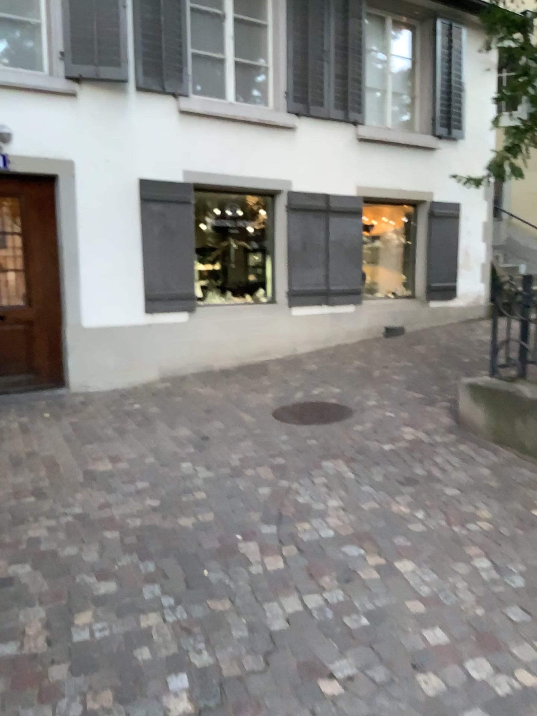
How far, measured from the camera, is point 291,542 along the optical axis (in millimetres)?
3145

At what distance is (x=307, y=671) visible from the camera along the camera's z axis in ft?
7.18

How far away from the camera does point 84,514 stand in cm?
347

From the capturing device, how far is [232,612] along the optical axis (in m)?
2.54

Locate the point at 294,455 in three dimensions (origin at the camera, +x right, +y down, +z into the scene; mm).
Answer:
(192, 774, 4410)

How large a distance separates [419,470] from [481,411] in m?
0.83

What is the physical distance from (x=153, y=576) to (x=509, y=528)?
1.92 meters

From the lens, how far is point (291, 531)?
327 centimetres

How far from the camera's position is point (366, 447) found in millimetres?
4555

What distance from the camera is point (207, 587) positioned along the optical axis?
2.72m

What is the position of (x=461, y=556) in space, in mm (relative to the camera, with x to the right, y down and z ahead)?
(972, 1034, 3018)

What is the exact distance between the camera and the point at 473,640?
2381 millimetres

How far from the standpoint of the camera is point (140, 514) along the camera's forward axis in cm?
346

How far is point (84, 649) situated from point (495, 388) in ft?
11.0

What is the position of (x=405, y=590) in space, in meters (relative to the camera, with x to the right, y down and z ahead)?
(0.62, 1.08, 2.72)

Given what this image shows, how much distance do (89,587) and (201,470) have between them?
4.92 feet

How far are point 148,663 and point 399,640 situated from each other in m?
0.97
